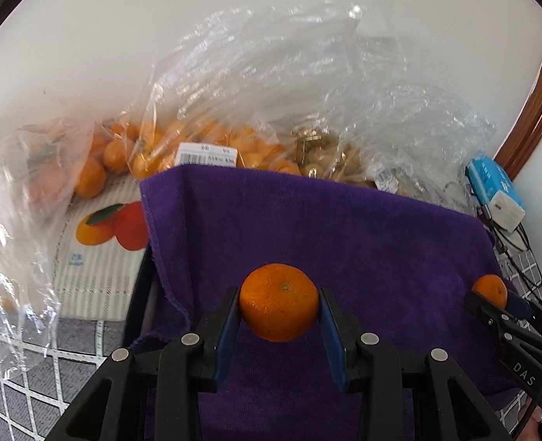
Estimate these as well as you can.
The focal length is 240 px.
Which one's further back, pixel (x=135, y=211) or pixel (x=431, y=355)?
A. pixel (x=431, y=355) B. pixel (x=135, y=211)
B

Which one's further back, pixel (x=223, y=356) or pixel (x=87, y=161)?
A. pixel (x=223, y=356) B. pixel (x=87, y=161)
B

Which one's further back, pixel (x=434, y=343) or pixel (x=383, y=130)?
A. pixel (x=383, y=130) B. pixel (x=434, y=343)
A

depth from camera for pixel (x=221, y=341)
A. 7.3 cm B. 15.3 cm
A

Give the 3D distance separating pixel (x=221, y=341) and pixel (x=431, y=355).
A. 4.7 cm B. 3.0 cm C. 7.2 cm D. 1.9 cm
C

In the actual world, pixel (x=87, y=161) is how far from pixel (x=223, y=356)?
A. 10.8 cm B. 21.6 cm C. 86.3 cm D. 43.2 cm
B

